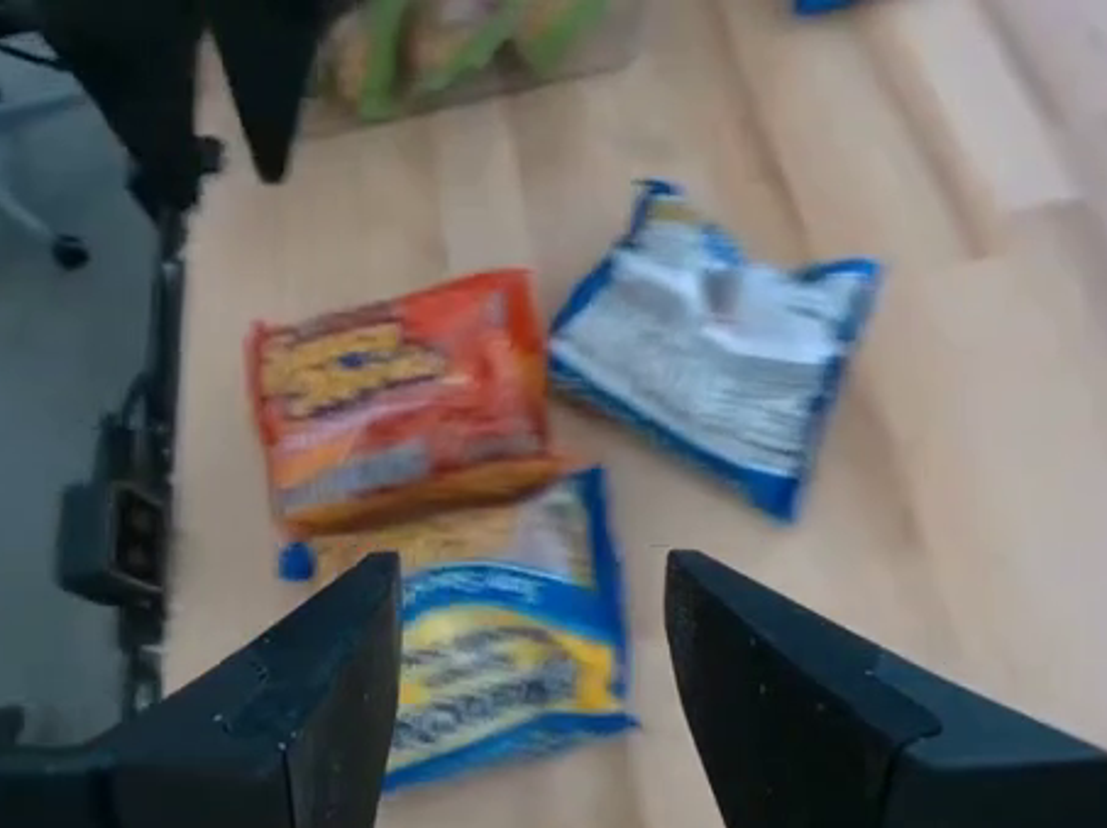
Which side of the blue-yellow packet located at (x=514, y=619) needs a block so the blue-white-yellow packet located at (x=705, y=338) can't slide sideways into it, right or left, from the camera's view?
right
In a mirrored copy of this image, which would be further left, the red-orange packet located at (x=394, y=382) or the blue-white-yellow packet located at (x=705, y=338)?
the blue-white-yellow packet
